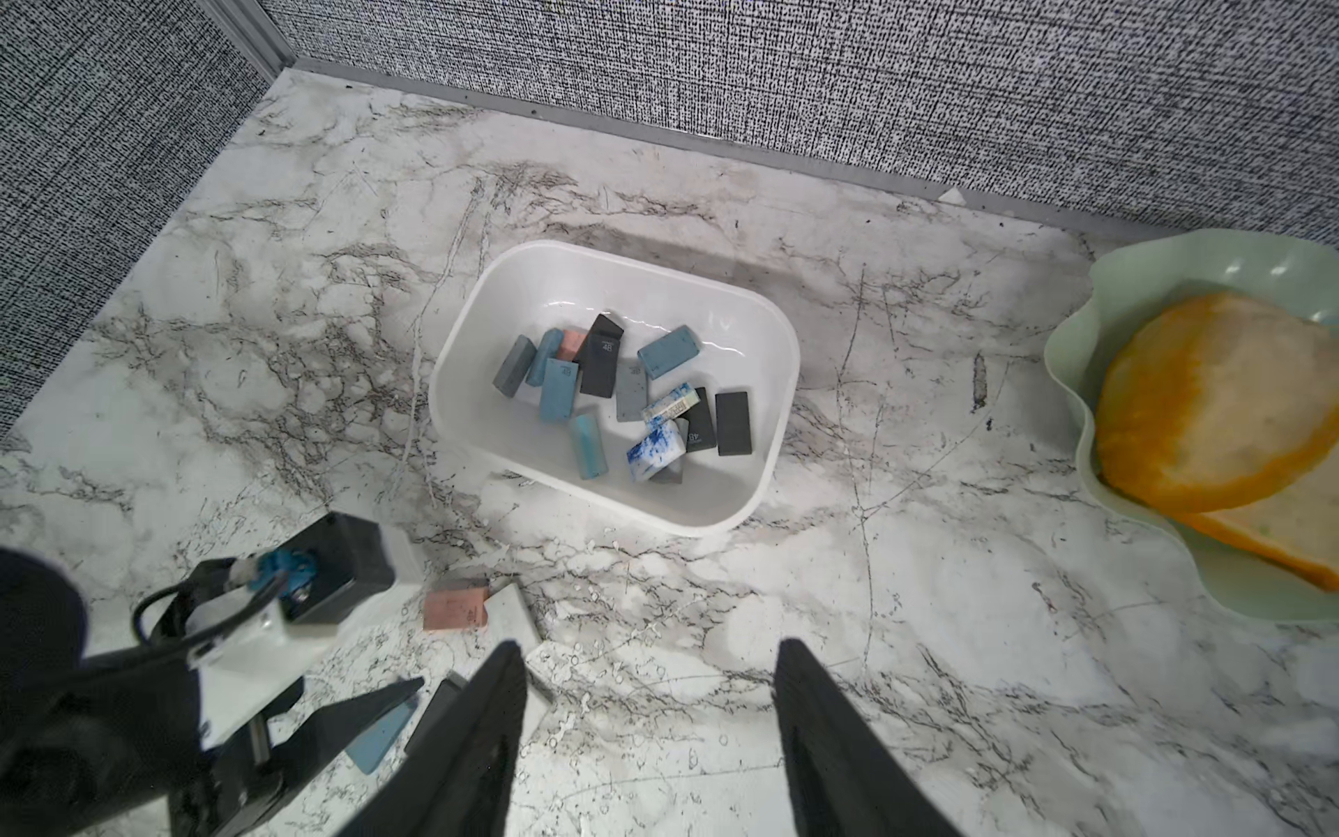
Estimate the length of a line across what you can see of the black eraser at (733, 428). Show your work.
Real size ≈ 4.5 cm
Edges: (731, 392), (735, 455)
Size in pixels = sqrt((735 - 731)^2 + (455 - 392)^2) = 63 px
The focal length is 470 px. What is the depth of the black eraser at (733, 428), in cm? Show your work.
Distance = focal length * real size / size in pixels = 470 * 4.5 / 63 = 33.6 cm
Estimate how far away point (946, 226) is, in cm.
40.5
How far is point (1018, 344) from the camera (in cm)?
36.4
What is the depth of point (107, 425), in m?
0.438
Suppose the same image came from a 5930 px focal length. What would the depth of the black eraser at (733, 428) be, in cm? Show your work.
Distance = focal length * real size / size in pixels = 5930 * 4.5 / 63 = 423.6 cm
